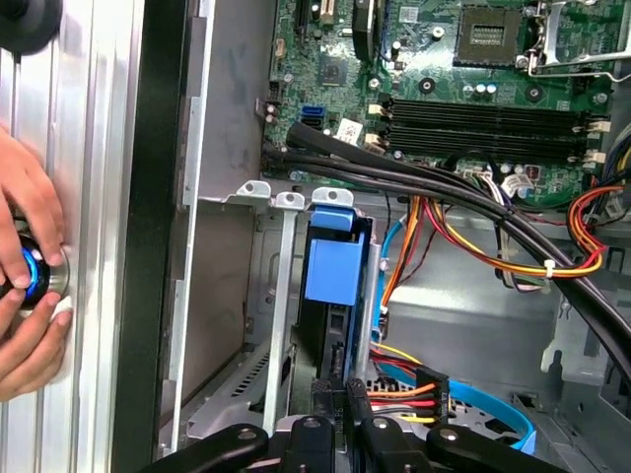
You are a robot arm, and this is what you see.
quick q: pixel [401, 110] farther from cam than pixel [37, 318]? Yes or no?
no
Which sits in front relative to the camera, pixel [64, 394] or pixel [531, 347]?
pixel [531, 347]
Say which is more distant from the camera: the round blue-lit button located at [34, 273] or pixel [448, 160].
the round blue-lit button located at [34, 273]
What's the distance to pixel [120, 246] from the camera position? [inches]
approximately 14.1in
Measure how far the round blue-lit button located at [34, 273] and pixel [57, 21] are from each other. [inches]
approximately 9.1in
Checking: how far is pixel [64, 394] from pixel [401, 110]? [inches]
approximately 15.8in
